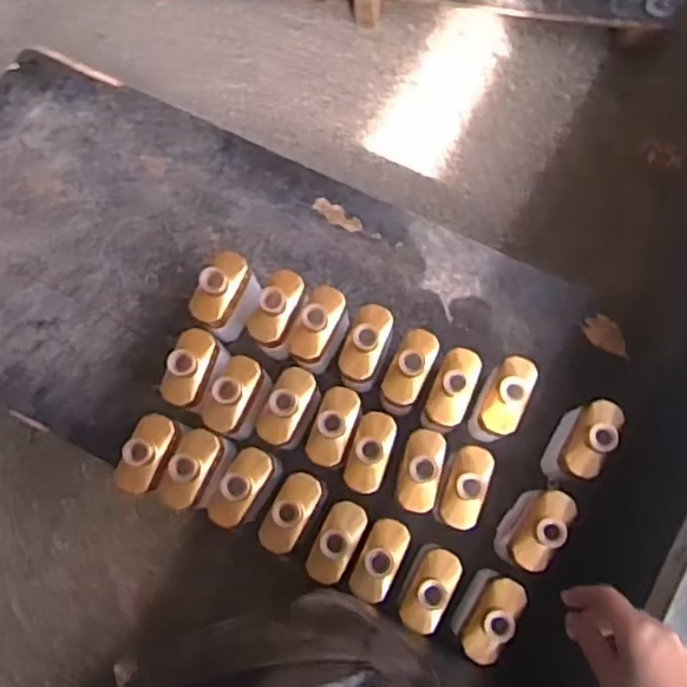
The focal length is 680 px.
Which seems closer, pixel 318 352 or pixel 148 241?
pixel 318 352

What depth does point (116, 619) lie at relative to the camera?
1303 millimetres

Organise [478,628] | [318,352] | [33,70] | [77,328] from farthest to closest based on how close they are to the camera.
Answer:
[33,70] > [77,328] > [318,352] > [478,628]

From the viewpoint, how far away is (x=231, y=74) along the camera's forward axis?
166.7 cm

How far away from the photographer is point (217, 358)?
105.5 centimetres

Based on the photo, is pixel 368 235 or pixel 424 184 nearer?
pixel 368 235

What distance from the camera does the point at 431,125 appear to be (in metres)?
1.643

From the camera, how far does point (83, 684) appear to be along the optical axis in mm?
1284

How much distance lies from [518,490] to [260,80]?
1156mm

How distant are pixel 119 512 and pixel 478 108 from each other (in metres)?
1.226

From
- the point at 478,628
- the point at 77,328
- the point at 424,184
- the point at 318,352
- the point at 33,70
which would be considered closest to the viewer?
the point at 478,628

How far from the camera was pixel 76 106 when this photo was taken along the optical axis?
1287 mm

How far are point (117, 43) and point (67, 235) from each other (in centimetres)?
75.0

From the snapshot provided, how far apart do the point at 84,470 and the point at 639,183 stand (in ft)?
4.657

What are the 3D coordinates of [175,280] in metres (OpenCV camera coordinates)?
(-0.298, -0.112, 1.203)

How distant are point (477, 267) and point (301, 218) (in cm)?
32.3

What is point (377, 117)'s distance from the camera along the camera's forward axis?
1.646 metres

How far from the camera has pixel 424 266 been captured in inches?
47.18

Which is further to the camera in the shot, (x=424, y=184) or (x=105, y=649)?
(x=424, y=184)

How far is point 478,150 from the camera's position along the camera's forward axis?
162.6 cm

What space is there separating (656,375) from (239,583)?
0.854 meters

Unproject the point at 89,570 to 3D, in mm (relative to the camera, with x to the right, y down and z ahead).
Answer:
(-502, 449, 1342)

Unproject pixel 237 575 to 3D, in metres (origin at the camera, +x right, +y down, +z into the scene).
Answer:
(-0.197, 0.433, 1.270)
